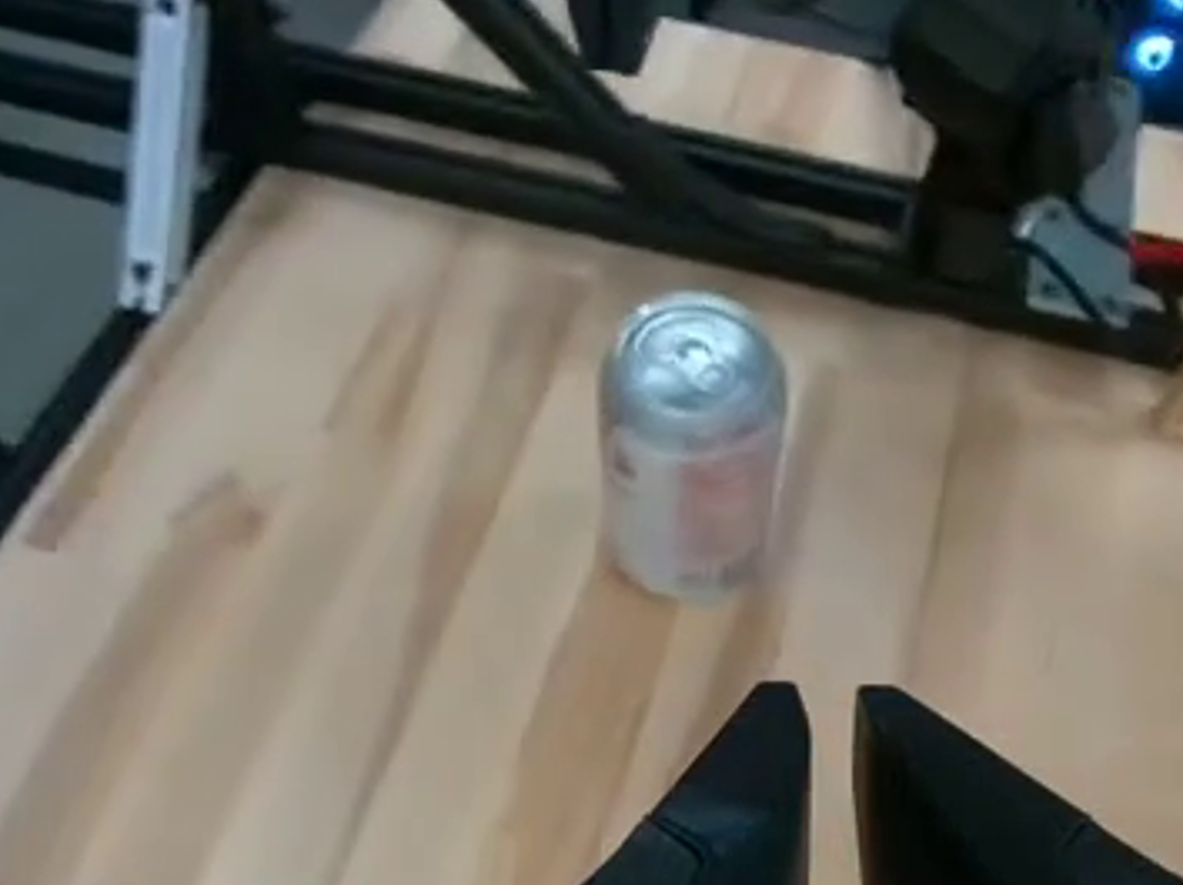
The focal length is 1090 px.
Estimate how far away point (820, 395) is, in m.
0.51
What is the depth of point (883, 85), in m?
0.63
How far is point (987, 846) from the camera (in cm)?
7.1
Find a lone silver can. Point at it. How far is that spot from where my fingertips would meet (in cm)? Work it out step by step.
Where the fingertips would meet: at (854, 740), depth: about 10.9 cm
Lone silver can: at (686, 442), depth: about 35.4 cm
Ahead = object depth - fingertip depth = 35.4 - 10.9 = 24.5 cm
Right of the fingertips: about -3.1 cm
Down from the fingertips: about -5.5 cm
Distance = sqrt(ahead^2 + right^2 + down^2) = sqrt(24.5^2 + (-3.1)^2 + (-5.5)^2) = 25.3 cm
